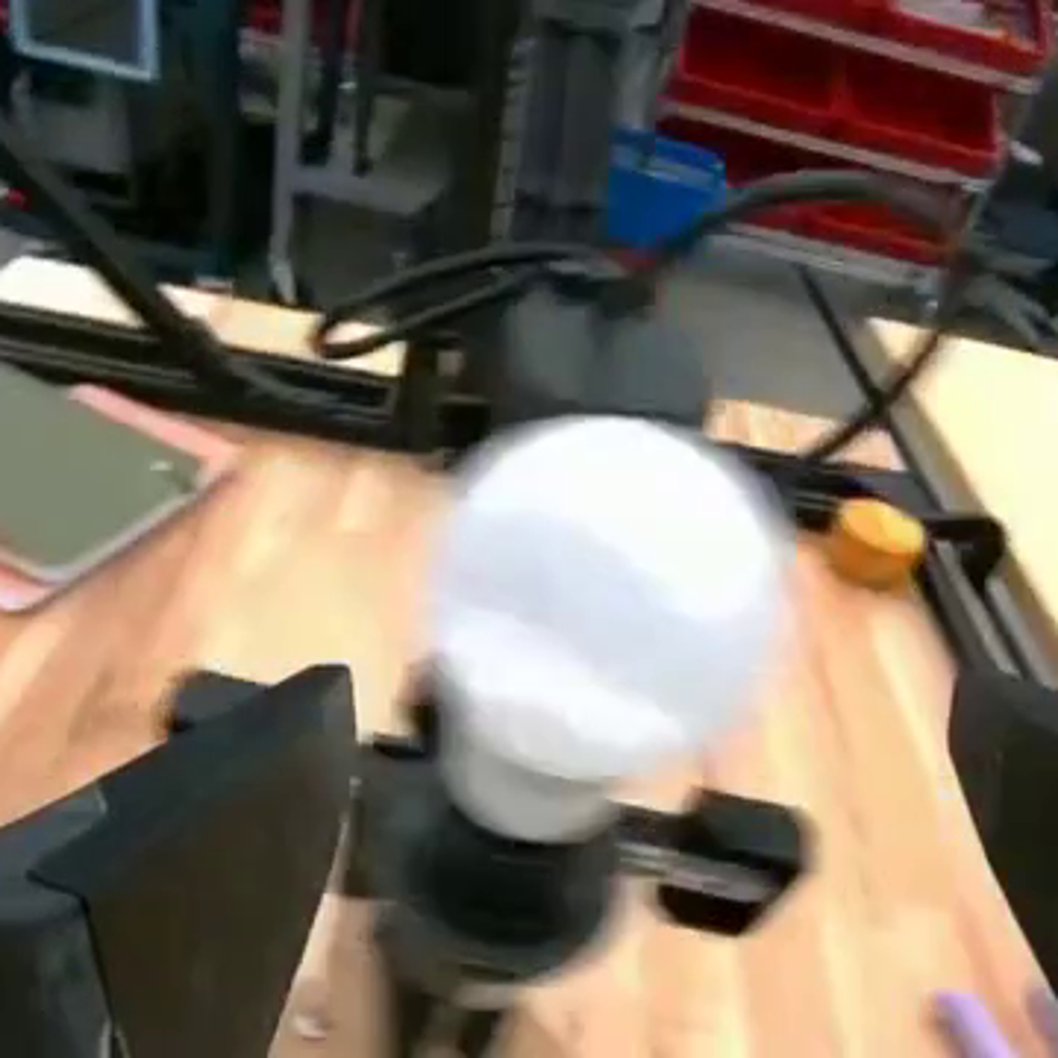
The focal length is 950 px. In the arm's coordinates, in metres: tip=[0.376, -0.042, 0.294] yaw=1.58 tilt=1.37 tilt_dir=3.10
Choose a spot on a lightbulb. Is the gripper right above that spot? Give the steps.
Lightbulb: pixel (606, 630)
Spot straight below the gripper: below the picture
Error right in the picture ≈ -0.003 m
Error up in the picture ≈ 0.023 m
Picture right, in the arm's axes = (cos(yaw), sin(yaw)) = (cos(1.58), sin(1.58)) = (-0.009, 1.000)
Picture up, in the arm's axes = (-sin(yaw), cos(yaw)) = (-1.000, -0.009)
Move = error right × picture right + error up × picture up = -0.003 × (-0.009, 1.000) + 0.023 × (-1.000, -0.009) = (-0.023, -0.003) m
Target = tip + move = (0.376, -0.042) + (-0.023, -0.003) = (0.353, -0.045) m
Length of the move = √((-0.023)² + (-0.003)²) = 0.023 m
Lined up (within 0.02 m)? 0.023 ≥ 0.02, so no
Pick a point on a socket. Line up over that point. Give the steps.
Socket: pixel (506, 886)
Spot straight below the gripper: below the picture
Error right in the picture ≈ -0.005 m
Error up in the picture ≈ 0.035 m
Picture right, in the arm's axes = (cos(yaw), sin(yaw)) = (cos(1.58), sin(1.58)) = (-0.009, 1.000)
Picture up, in the arm's axes = (-sin(yaw), cos(yaw)) = (-1.000, -0.009)
Move = error right × picture right + error up × picture up = -0.005 × (-0.009, 1.000) + 0.035 × (-1.000, -0.009) = (-0.035, -0.005) m
Target = tip + move = (0.376, -0.042) + (-0.035, -0.005) = (0.341, -0.047) m
Length of the move = √((-0.035)² + (-0.005)²) = 0.035 m
Lined up before the move (within 0.02 m)? 0.035 ≥ 0.02, so no
